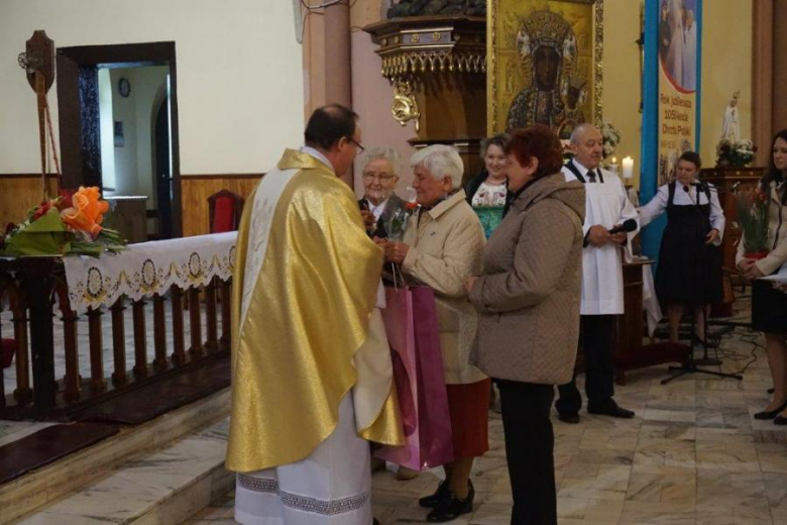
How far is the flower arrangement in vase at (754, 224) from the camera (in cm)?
488.3
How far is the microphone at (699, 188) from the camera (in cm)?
708.2
